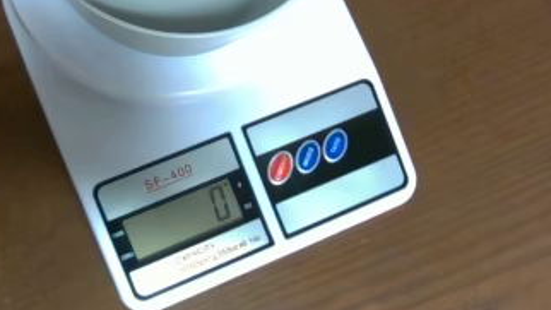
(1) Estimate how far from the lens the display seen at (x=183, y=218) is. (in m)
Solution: 0.244
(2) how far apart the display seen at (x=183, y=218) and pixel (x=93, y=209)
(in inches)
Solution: 1.6
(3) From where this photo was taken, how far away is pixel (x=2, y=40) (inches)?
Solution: 10.2
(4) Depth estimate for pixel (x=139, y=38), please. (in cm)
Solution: 20.1
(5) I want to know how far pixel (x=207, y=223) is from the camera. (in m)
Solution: 0.247
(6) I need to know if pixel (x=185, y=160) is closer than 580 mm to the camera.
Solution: Yes.
